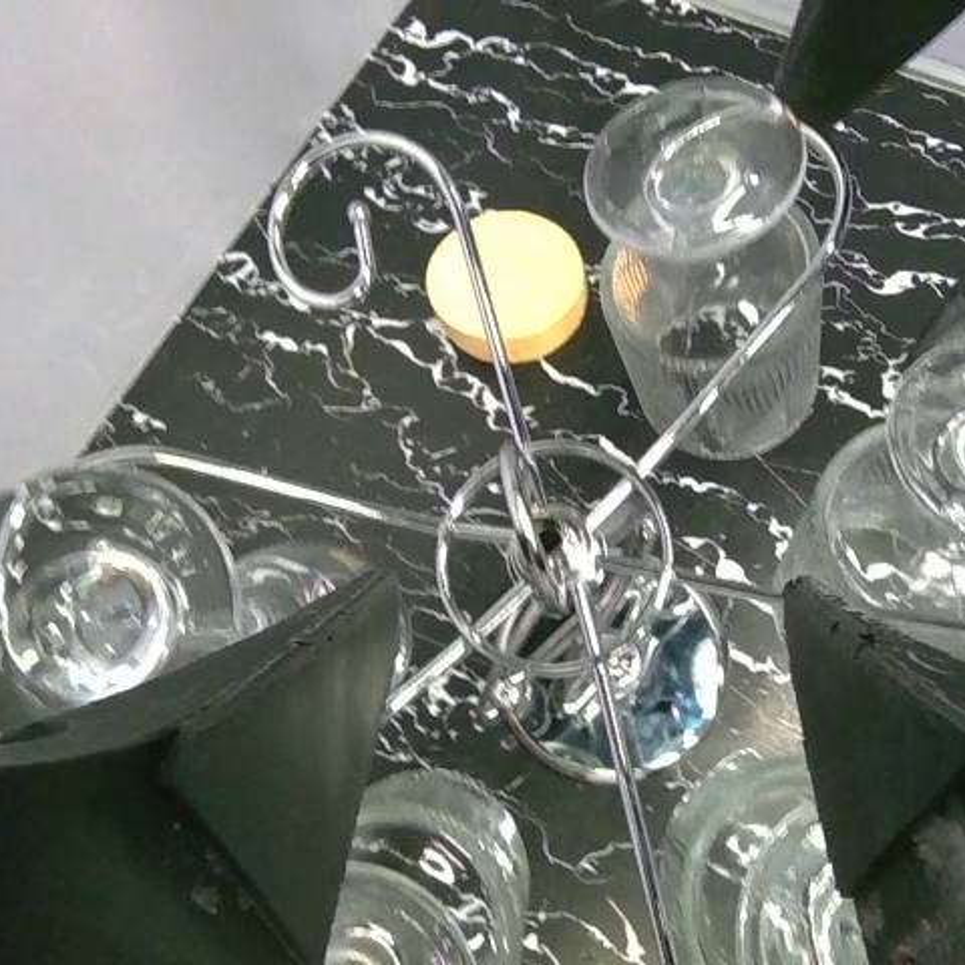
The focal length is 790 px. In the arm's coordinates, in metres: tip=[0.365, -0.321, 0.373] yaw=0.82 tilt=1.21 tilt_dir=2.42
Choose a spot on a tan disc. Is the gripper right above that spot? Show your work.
Tan disc: pixel (535, 266)
Spot straight below the gripper: (627, 716)
Gap right in the picture ≈ -0.063 m
Gap up in the picture ≈ 0.294 m
Picture right, in the arm's axes = (cos(yaw), sin(yaw)) = (cos(0.82), sin(0.82)) = (0.682, 0.731)
Picture up, in the arm's axes = (-sin(yaw), cos(yaw)) = (-0.731, 0.682)
Move = gap right × picture right + gap up × picture up = -0.063 × (0.682, 0.731) + 0.294 × (-0.731, 0.682) = (-0.258, 0.154) m
Goal = tip + move = (0.365, -0.321) + (-0.258, 0.154) = (0.107, -0.167) m
Distance to move = √((-0.258)² + 0.154²) = 0.300 m
Lined up (within 0.02 m)? 0.300 ≥ 0.02, so no
